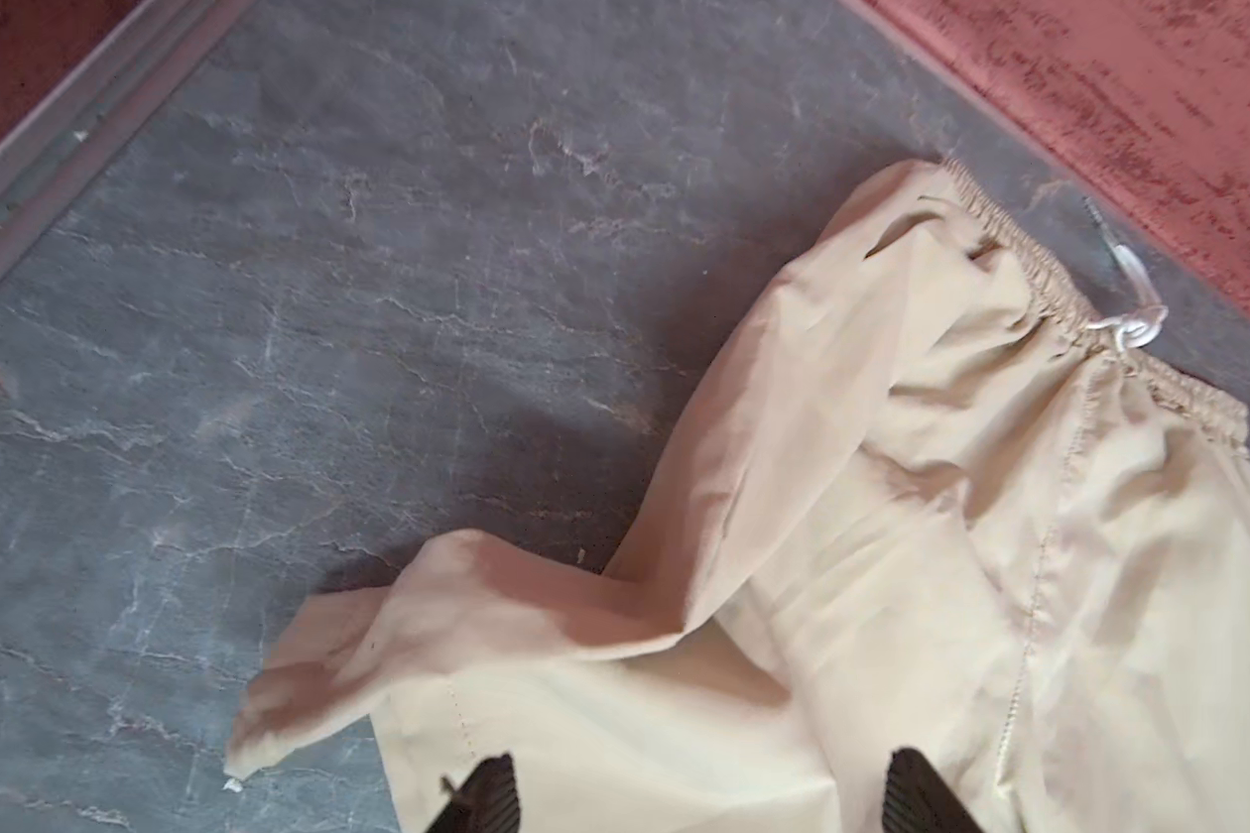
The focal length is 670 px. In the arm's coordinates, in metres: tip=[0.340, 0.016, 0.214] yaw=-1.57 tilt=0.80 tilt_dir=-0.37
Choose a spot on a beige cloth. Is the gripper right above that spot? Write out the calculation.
Beige cloth: at (948, 546)
Going straight down, the gripper lands at: (533, 679)
Gap right in the image ≈ 0.206 m
Gap up in the image ≈ 0.050 m
Image right, in the arm's axes = (cos(yaw), sin(yaw)) = (cos(-1.57), sin(-1.57)) = (0.001, -1.000)
Image up, in the arm's axes = (-sin(yaw), cos(yaw)) = (1.000, 0.001)
Move = gap right × image right + gap up × image up = 0.206 × (0.001, -1.000) + 0.050 × (1.000, 0.001) = (0.050, -0.206) m
Target = tip + move = (0.340, 0.016) + (0.050, -0.206) = (0.390, -0.190) m
Length of the move = √(0.050² + (-0.206)²) = 0.212 m
Lined up (within 0.02 m)? 0.212 ≥ 0.02, so no
